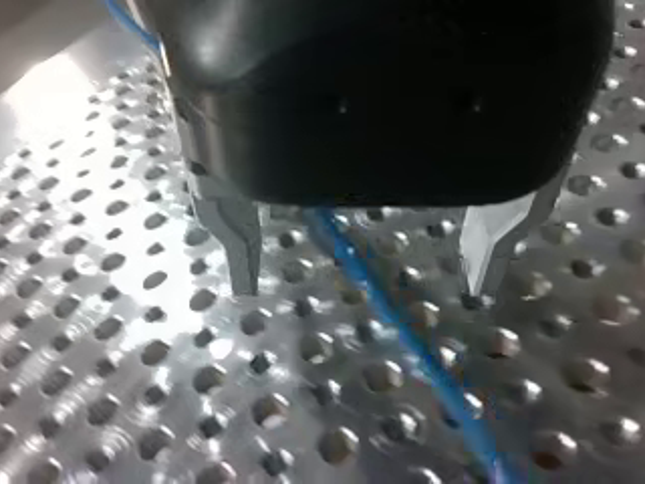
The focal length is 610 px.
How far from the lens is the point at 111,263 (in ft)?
0.646

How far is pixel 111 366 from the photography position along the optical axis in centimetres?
16.6

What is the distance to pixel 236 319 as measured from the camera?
0.553 feet

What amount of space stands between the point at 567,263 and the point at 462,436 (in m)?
0.055

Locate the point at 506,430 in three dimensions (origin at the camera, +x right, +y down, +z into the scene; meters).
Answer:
(0.039, 0.040, 0.130)

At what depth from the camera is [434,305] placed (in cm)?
15.7

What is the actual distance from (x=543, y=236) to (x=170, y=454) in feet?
0.362

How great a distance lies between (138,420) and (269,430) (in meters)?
0.035

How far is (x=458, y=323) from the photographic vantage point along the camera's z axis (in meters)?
0.151

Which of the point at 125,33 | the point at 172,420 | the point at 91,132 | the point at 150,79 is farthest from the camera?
the point at 125,33

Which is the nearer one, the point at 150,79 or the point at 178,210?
the point at 178,210

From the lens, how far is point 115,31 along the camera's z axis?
329mm

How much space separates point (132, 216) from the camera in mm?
212

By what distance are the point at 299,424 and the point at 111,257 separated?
9.3cm

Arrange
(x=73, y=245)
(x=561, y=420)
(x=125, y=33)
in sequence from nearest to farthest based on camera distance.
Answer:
(x=561, y=420) < (x=73, y=245) < (x=125, y=33)

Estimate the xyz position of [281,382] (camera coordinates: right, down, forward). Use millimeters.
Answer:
(-10, 35, 151)

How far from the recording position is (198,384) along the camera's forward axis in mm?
156

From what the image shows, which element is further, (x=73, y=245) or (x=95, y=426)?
(x=73, y=245)

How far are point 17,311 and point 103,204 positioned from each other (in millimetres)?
49

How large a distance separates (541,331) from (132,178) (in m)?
0.155

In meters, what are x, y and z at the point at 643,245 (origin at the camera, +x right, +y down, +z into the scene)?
(0.081, 0.001, 0.156)

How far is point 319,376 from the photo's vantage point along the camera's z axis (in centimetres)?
15.0
